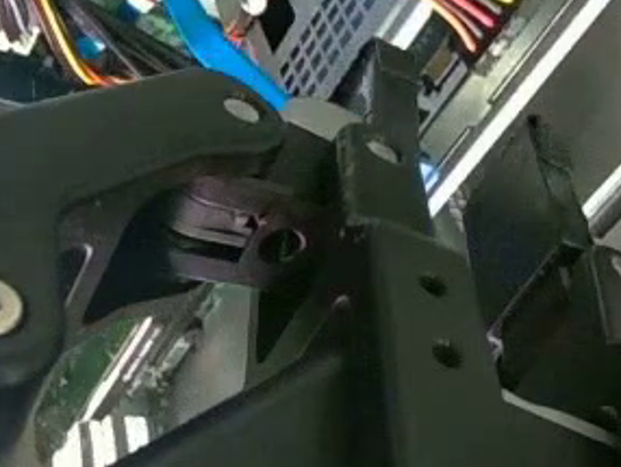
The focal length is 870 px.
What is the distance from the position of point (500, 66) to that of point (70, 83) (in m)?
0.184

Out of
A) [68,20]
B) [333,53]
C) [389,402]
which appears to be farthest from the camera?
[68,20]

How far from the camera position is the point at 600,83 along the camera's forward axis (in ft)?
0.890

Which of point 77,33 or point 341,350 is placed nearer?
point 341,350

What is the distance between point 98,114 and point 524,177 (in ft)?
0.242

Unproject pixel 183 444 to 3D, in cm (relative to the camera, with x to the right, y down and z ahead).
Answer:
(-1.0, 1.7, 7.1)

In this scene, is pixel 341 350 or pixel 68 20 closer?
pixel 341 350

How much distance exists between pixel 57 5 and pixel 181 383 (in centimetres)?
28.2

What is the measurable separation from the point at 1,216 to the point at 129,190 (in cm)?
1.6

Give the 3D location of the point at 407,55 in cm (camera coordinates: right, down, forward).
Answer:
(1.7, -3.2, 15.0)

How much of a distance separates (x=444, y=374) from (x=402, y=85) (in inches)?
2.83

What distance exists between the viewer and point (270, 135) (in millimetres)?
112

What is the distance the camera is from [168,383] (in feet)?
1.705

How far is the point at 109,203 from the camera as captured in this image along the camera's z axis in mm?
89

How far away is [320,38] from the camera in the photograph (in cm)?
25.0

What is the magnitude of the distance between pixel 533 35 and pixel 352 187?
0.421 ft

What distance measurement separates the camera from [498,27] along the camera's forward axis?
0.200 meters

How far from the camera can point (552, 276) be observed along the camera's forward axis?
4.83 inches

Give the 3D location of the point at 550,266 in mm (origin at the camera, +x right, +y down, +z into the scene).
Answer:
(35, 5, 124)

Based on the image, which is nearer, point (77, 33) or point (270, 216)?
point (270, 216)

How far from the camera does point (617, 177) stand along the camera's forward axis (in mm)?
246

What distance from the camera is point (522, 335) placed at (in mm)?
122

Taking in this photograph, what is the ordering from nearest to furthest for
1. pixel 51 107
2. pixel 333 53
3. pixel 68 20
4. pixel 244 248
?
pixel 51 107
pixel 244 248
pixel 333 53
pixel 68 20
